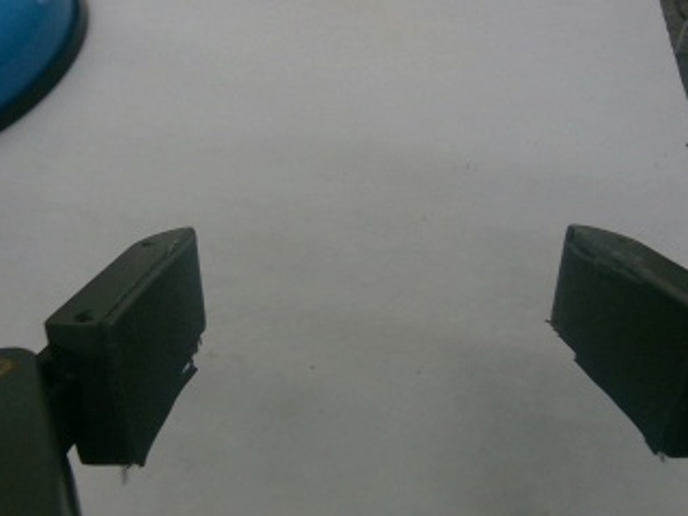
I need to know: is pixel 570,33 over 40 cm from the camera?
No
